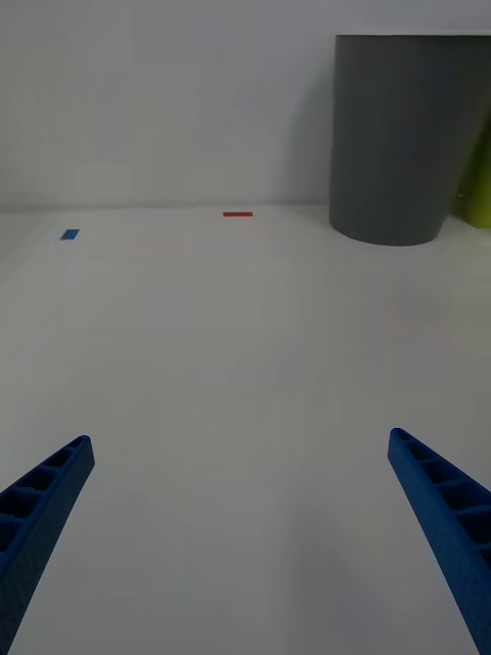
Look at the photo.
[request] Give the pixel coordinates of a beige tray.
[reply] I can't see the beige tray here.
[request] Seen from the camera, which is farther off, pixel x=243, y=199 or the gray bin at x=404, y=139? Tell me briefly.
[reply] Pixel x=243, y=199.
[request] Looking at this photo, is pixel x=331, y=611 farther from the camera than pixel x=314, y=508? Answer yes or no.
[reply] No
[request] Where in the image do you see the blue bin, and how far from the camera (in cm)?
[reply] This photo doesn't show any blue bin.
